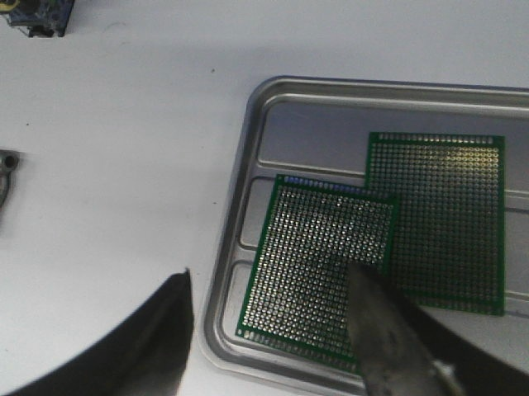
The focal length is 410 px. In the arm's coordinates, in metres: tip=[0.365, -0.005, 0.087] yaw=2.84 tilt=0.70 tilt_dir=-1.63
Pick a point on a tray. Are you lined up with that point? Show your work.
Tray: pixel (307, 127)
Where the gripper would land if lowered straight down: (307, 308)
Gap right in the image ~ 0.006 m
Gap up in the image ~ 0.093 m
Image right, in the arm's axes = (cos(yaw), sin(yaw)) = (cos(2.84), sin(2.84)) = (-0.955, 0.297)
Image up, in the arm's axes = (-sin(yaw), cos(yaw)) = (-0.297, -0.955)
Move = gap right * image right + gap up * image up = 0.006 * (-0.955, 0.297) + 0.093 * (-0.297, -0.955) = (-0.033, -0.087) m
Target = tip + move = (0.365, -0.005) + (-0.033, -0.087) = (0.332, -0.092) m
Length of the move = sqrt((-0.033)**2 + (-0.087)**2) = 0.093 m
Lined up (within 0.02 m)? 0.093 >= 0.02, so no
